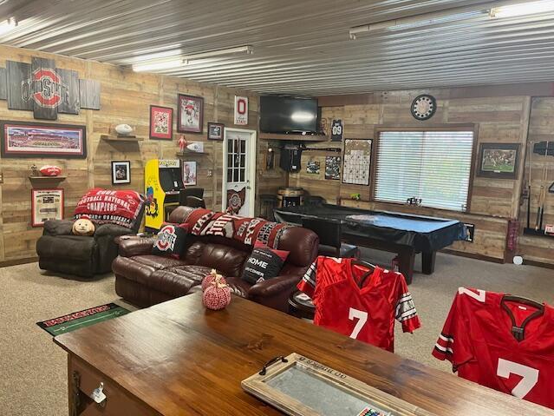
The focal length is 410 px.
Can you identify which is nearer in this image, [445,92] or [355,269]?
[355,269]

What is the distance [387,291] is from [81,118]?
5437 mm

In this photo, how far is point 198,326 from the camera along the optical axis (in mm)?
1877

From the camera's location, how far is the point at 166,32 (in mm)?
4434

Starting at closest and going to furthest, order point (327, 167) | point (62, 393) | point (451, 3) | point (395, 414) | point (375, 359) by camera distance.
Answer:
point (395, 414), point (375, 359), point (62, 393), point (451, 3), point (327, 167)

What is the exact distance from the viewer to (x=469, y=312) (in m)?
1.84

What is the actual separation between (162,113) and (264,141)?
258cm

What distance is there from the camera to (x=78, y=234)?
16.7 ft

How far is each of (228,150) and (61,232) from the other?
3.94m

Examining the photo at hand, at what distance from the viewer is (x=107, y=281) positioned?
4.93 metres

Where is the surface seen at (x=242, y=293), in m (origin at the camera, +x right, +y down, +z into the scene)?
(-0.29, 0.70, 3.40)

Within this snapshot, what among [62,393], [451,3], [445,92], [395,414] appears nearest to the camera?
[395,414]

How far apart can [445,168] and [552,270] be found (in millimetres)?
2294

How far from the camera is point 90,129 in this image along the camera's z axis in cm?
610

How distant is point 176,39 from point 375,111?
452 centimetres

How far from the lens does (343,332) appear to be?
89.6 inches

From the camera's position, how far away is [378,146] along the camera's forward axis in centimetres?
803

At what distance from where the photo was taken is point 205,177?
7.89 m

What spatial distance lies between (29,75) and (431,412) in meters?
6.05

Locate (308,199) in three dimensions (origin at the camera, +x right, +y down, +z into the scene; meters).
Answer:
(0.68, -0.19, 8.95)

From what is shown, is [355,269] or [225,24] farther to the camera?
[225,24]

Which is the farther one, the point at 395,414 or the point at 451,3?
the point at 451,3

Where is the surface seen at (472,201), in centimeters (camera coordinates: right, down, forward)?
(334, -10, 700)
